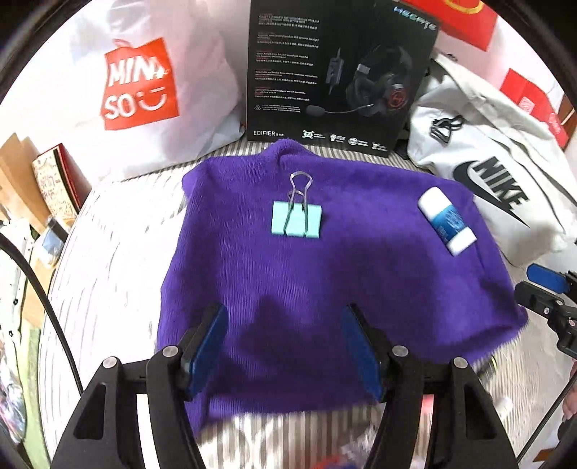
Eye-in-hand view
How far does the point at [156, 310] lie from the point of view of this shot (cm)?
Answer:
15.5
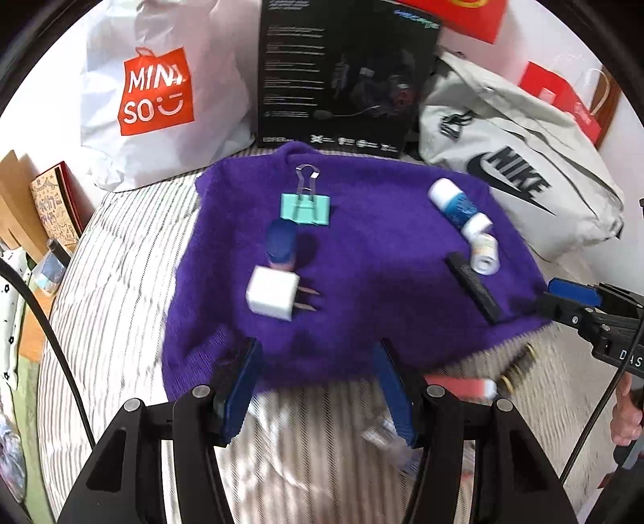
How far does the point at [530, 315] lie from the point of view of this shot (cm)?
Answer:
19.5
